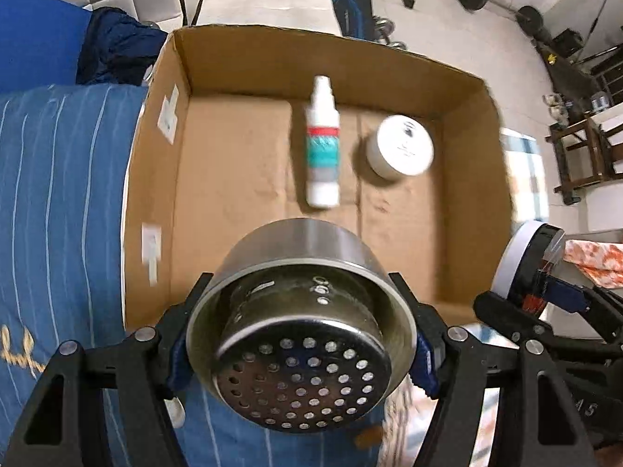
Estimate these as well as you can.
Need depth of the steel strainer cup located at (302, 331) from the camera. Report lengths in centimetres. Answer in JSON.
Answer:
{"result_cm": 6.3}
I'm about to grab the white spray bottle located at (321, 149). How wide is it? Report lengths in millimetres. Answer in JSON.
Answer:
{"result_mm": 33}
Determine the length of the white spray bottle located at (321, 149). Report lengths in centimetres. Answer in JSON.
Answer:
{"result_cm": 13.5}
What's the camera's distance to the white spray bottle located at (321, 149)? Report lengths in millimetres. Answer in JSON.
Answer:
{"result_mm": 275}
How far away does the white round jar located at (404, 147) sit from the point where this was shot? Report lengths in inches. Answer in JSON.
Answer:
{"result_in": 11.2}
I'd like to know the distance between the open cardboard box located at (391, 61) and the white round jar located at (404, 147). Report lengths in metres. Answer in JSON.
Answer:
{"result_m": 0.091}
